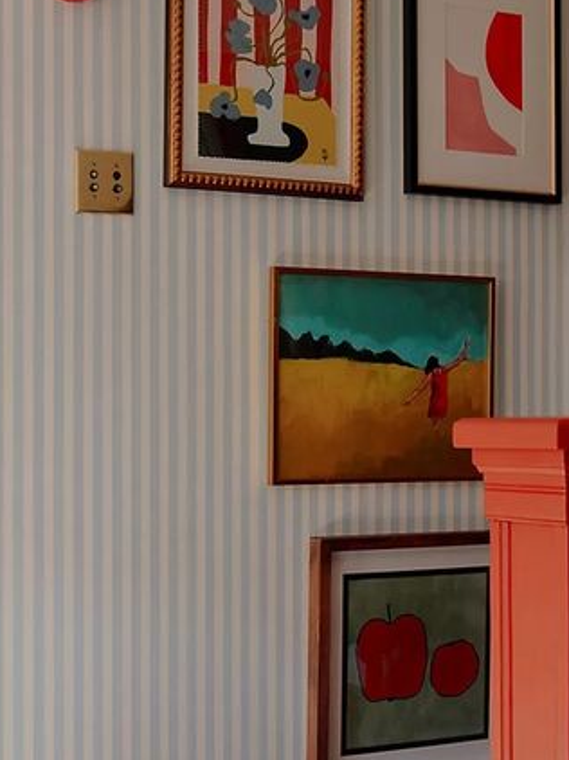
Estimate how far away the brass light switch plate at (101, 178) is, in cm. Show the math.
Opposite edges: (104, 150), (104, 214)
True span ≈ 11.2 cm
Apparent span = 214 − 150 = 64 px
Focal length ≈ 1500 px
Depth = focal length × true span ÷ apparent span = 1500 × 11.2 ÷ 64 = 262.5 cm
